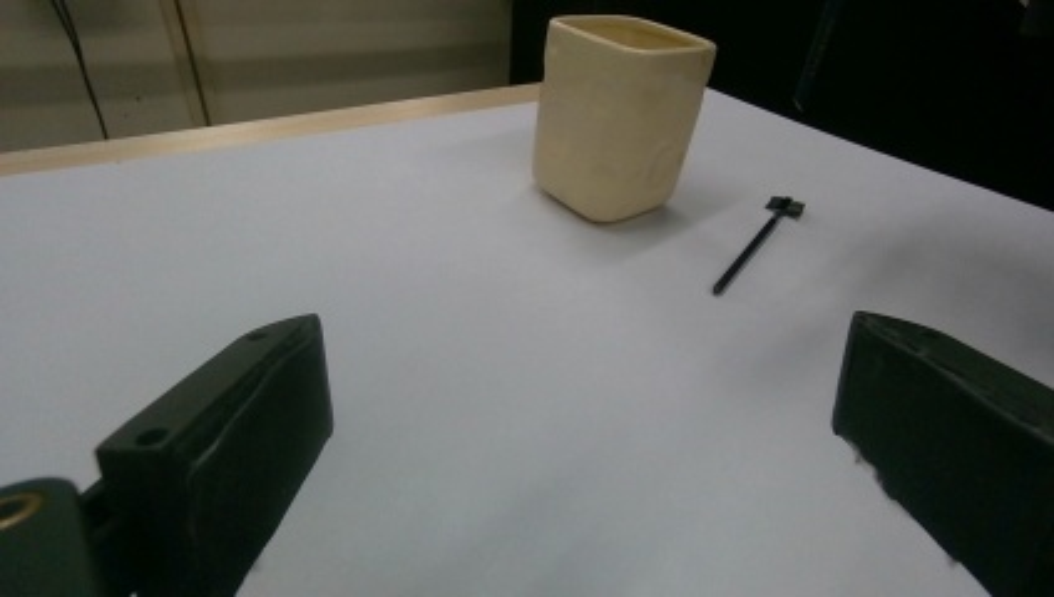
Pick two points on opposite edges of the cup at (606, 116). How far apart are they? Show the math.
Actual size ≈ 9.8 cm
Edges: (541, 98), (689, 140)
Apparent size = √((689 - 541)² + (140 - 98)²) = 154 px
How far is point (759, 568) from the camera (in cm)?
18.1
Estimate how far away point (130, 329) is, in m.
0.233
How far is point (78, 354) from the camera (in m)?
0.219
